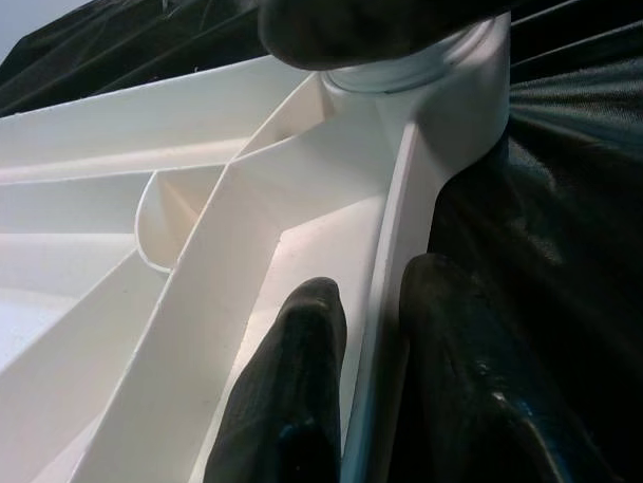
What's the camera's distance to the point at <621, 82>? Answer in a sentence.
Seen from the camera, the point at <621, 82> lies at a depth of 140 millimeters.
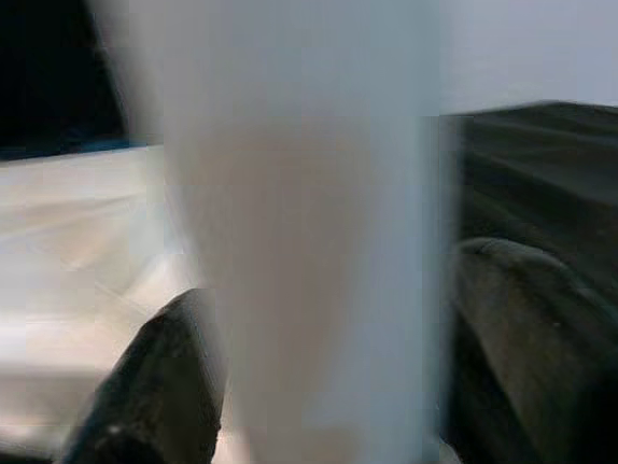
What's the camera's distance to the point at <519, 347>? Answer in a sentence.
Seen from the camera, the point at <519, 347> lies at a depth of 69 millimeters.
